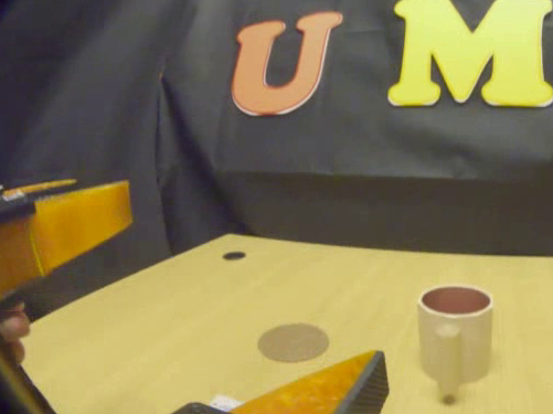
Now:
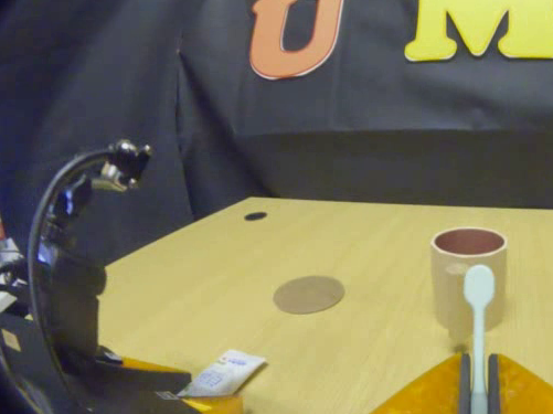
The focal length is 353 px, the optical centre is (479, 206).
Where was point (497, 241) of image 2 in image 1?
[483, 300]
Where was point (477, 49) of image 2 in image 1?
[460, 94]
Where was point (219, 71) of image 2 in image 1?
[200, 100]
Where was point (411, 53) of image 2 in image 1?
[394, 97]
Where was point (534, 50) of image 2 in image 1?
[517, 97]
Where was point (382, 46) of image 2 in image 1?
[366, 88]
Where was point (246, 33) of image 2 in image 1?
[230, 64]
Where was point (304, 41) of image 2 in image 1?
[287, 77]
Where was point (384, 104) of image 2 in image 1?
[366, 147]
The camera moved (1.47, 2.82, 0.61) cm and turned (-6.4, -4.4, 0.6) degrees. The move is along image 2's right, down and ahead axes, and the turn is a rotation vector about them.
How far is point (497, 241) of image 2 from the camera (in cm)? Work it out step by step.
Match in image 1: (483, 300)
Lens distortion: too large to triangulate
Depth ≈ 35.9 cm
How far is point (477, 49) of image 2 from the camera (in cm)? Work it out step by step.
Match in image 1: (460, 94)
Lens distortion: too large to triangulate
Depth ≈ 69.1 cm
